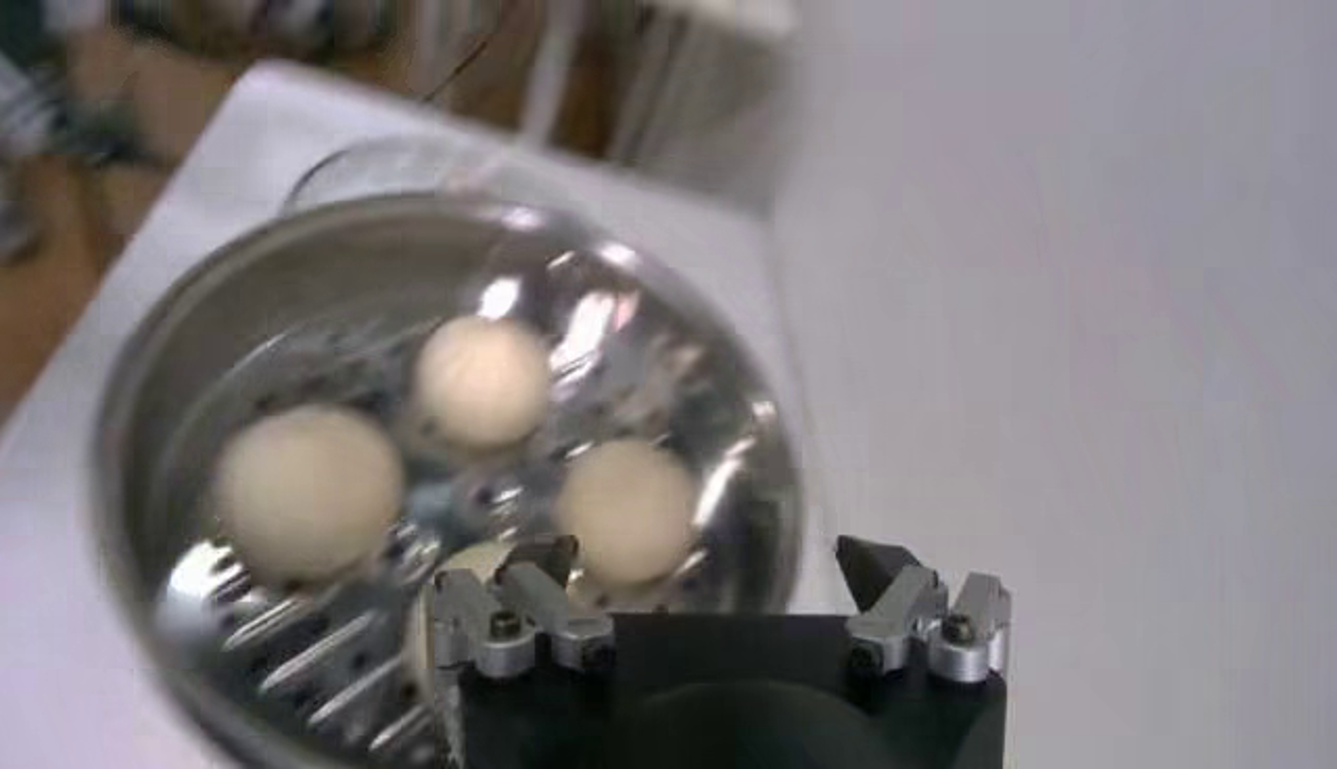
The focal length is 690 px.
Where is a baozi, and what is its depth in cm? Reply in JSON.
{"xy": [310, 485], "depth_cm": 28.0}
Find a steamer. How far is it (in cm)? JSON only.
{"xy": [166, 356], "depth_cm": 27.9}
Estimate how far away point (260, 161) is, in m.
0.636
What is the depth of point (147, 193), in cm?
139.6
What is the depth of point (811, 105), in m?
0.850
